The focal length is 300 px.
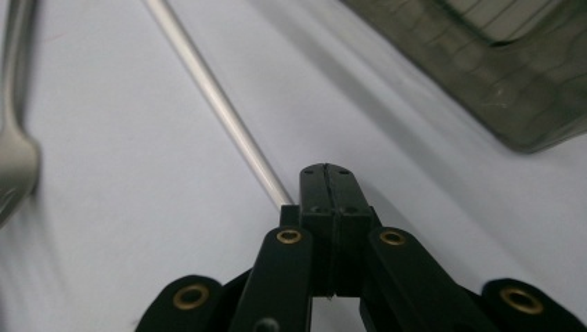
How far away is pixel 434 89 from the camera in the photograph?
119 mm

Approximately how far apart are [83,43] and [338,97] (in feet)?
0.376

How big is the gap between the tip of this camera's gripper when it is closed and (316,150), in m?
0.013

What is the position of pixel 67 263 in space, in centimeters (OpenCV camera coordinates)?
(-8.1, 3.5, 10.6)

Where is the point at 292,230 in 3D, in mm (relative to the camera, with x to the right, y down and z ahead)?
(0, 15, 70)

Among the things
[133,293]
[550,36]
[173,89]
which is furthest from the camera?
[173,89]

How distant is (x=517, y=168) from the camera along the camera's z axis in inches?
4.28

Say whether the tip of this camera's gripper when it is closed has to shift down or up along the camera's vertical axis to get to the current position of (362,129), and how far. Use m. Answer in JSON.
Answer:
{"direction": "up", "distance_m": 0.021}

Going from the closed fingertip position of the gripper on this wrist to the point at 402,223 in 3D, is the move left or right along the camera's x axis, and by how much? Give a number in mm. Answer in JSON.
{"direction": "right", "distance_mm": 30}

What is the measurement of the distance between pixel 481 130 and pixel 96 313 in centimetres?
15.3

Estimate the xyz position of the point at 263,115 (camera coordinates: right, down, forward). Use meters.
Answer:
(-0.012, -0.020, 0.119)

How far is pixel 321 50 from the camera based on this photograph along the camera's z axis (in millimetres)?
126

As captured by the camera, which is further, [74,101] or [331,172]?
[74,101]

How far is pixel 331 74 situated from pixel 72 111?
0.353 ft

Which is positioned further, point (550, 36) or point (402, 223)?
point (402, 223)

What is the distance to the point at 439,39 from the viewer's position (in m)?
0.105

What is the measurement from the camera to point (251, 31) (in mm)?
130

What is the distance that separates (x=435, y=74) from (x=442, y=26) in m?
0.021

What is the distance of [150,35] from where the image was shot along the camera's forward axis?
0.132 m

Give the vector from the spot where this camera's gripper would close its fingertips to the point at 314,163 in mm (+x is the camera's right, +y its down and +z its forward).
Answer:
(-1, -7, 1)

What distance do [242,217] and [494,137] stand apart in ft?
0.325

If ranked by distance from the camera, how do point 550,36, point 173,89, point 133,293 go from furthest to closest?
point 173,89
point 133,293
point 550,36

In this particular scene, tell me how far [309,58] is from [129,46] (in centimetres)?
7.9

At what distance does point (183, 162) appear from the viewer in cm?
11.5

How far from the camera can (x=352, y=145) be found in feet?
0.373

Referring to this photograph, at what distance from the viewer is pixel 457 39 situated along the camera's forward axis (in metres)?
0.099

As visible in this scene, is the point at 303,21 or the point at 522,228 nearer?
the point at 522,228
